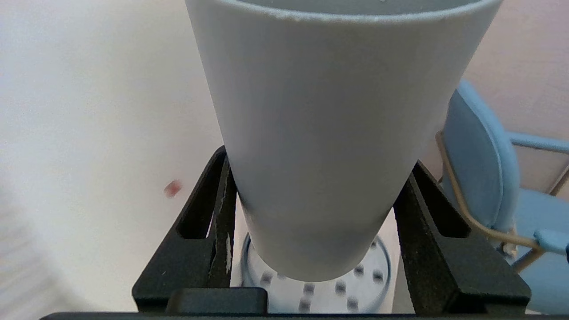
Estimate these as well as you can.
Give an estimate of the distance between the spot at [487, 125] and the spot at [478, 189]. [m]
0.147 m
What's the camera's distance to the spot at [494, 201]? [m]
0.598 m
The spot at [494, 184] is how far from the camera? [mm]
598 mm
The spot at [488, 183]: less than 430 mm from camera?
Nope
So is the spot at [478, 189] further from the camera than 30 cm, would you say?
Yep
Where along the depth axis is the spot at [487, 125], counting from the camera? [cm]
63.7 cm
